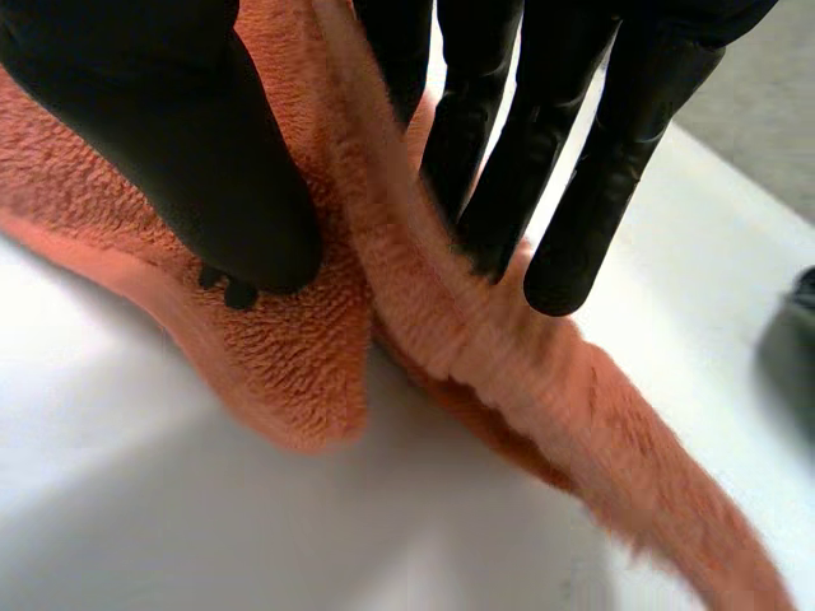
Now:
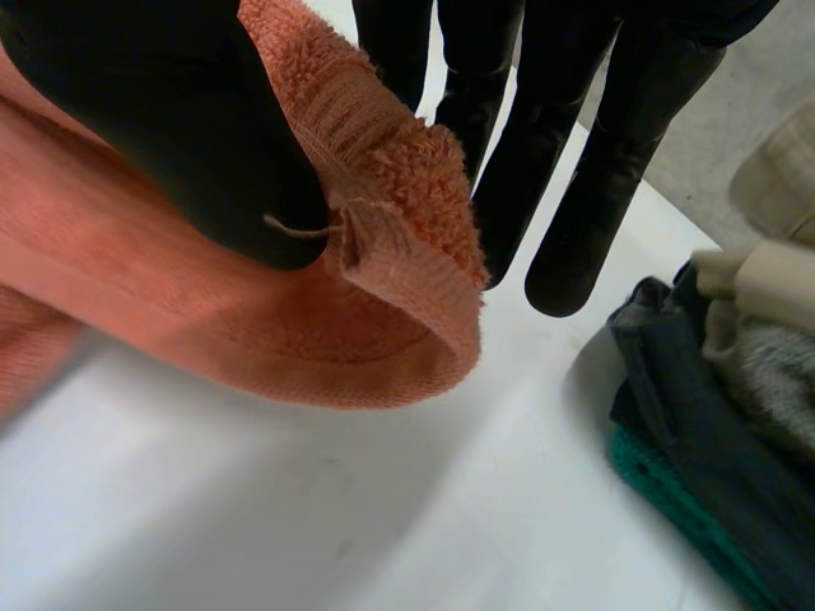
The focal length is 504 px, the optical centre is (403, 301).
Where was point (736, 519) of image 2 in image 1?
out of view
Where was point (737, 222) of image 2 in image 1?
out of view
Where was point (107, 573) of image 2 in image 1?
out of view
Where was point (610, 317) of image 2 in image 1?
[774, 312]
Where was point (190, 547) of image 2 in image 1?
[365, 586]
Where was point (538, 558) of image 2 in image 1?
out of view
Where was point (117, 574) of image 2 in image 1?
out of view
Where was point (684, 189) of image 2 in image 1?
[799, 187]
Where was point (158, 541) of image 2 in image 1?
[321, 574]
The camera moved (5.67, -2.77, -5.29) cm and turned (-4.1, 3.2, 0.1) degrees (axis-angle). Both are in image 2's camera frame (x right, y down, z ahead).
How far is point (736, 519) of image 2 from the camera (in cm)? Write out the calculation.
Match in image 1: out of view, so can't triangulate
Estimated depth ≈ 22.3 cm
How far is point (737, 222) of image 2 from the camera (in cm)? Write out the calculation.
Match in image 1: out of view, so can't triangulate
Estimated depth ≈ 58.4 cm
